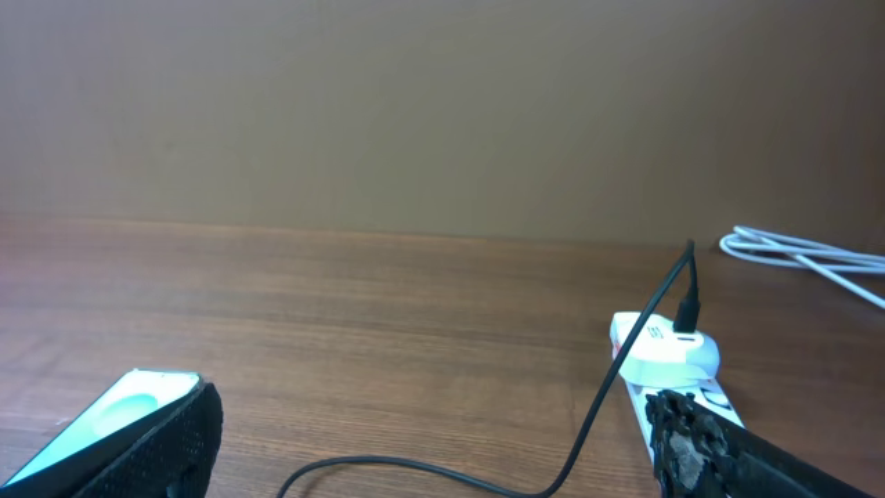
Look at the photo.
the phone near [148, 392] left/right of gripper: Left
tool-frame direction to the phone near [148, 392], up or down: Down
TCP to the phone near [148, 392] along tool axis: 196mm
